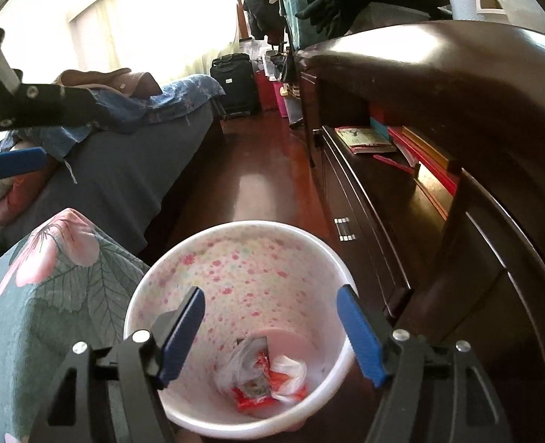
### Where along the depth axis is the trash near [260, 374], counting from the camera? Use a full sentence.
The camera is separated from the trash near [260, 374] by 298 mm.

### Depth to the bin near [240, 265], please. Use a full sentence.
The camera is separated from the bin near [240, 265] by 300 mm.

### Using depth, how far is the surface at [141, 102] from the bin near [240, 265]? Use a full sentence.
The real-world distance between the surface at [141, 102] and the bin near [240, 265] is approximately 816 mm.

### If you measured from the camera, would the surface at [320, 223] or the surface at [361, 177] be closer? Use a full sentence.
For the surface at [320, 223] versus the surface at [361, 177], closer to the camera is the surface at [361, 177].

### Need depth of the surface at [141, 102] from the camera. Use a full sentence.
The camera is separated from the surface at [141, 102] by 715 mm.

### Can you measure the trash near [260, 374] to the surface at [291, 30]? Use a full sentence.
In the real scene, the trash near [260, 374] and the surface at [291, 30] are separated by 1062 mm, point to point.

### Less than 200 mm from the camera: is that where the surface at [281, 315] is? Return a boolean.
False

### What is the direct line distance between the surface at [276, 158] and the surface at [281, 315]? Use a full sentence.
The vector from the surface at [276, 158] to the surface at [281, 315] has a length of 1203 mm.

